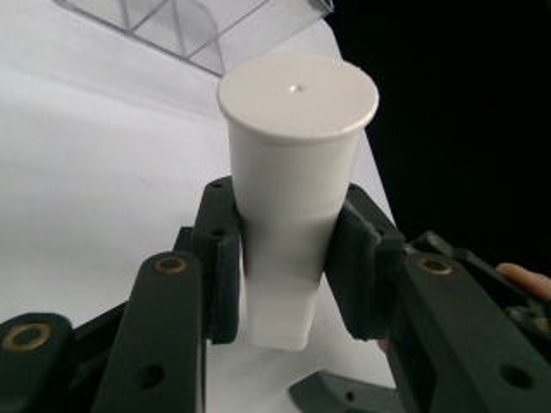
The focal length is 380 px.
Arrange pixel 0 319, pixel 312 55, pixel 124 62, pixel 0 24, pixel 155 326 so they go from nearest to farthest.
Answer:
pixel 155 326
pixel 312 55
pixel 0 319
pixel 0 24
pixel 124 62

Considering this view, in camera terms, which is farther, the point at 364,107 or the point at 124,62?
the point at 124,62

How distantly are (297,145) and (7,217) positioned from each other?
108 mm

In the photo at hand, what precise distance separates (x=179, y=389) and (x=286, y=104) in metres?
0.053

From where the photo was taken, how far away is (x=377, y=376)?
33.3cm

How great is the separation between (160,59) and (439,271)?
0.196m

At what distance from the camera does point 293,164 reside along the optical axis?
0.073 meters

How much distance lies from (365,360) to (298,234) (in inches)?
10.73

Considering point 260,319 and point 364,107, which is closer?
point 364,107

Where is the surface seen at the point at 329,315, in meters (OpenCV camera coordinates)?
(0.041, 0.084, 0.289)

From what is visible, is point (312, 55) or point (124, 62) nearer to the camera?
point (312, 55)

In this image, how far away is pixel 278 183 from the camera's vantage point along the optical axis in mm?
77

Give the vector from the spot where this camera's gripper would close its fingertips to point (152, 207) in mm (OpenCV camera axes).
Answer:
(-62, -2, 62)

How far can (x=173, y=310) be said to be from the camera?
60 mm

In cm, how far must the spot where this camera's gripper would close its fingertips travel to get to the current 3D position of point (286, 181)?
3.7

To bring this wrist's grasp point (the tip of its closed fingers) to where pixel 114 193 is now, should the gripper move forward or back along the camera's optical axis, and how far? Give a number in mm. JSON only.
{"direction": "forward", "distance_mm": 47}

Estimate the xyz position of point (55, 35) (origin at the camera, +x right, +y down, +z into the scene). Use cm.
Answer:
(-9.6, -7.5, 15.8)

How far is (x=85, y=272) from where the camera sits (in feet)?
0.450

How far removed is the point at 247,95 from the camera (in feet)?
0.243

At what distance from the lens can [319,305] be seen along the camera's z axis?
0.924 feet

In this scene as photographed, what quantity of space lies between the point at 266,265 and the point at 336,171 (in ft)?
0.110

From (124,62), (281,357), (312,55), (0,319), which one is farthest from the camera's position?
(281,357)

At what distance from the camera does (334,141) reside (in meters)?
0.070

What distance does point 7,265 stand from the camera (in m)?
0.116

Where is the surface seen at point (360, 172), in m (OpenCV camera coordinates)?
(0.105, -0.042, 0.470)

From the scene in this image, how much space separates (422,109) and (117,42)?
578 millimetres

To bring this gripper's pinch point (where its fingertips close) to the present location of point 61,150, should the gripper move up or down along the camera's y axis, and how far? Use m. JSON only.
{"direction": "up", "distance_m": 0.024}
